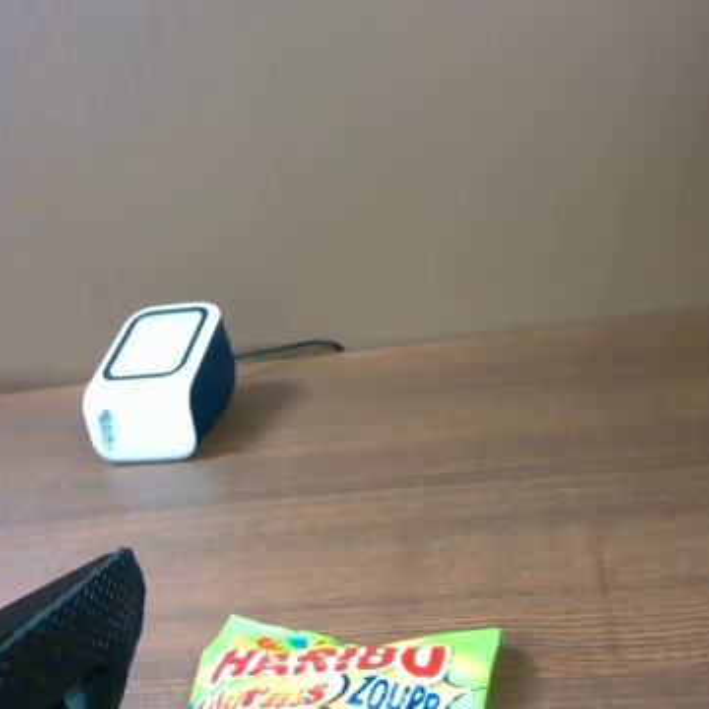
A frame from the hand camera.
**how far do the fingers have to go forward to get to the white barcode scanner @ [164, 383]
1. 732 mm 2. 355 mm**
2

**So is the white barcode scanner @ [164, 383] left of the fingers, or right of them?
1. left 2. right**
1

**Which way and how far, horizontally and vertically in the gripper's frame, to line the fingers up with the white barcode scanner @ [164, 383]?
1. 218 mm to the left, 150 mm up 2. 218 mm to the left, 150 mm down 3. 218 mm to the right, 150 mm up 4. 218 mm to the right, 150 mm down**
2

